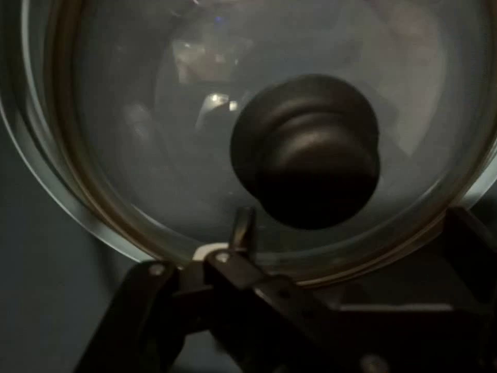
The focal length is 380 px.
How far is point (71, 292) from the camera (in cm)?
18.4
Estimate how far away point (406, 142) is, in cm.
16.8
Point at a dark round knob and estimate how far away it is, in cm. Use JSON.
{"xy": [306, 131], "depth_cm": 12.7}
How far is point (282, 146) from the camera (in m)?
0.127
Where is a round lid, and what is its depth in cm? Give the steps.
Position in the image: (189, 49)
Edges: (63, 139), (495, 139)
Span in the image = 495 - 63 = 432 px
Actual span ≈ 17.3 cm
Depth = focal length × actual span / span in the image = 380 × 17.3 / 432 = 15.2 cm
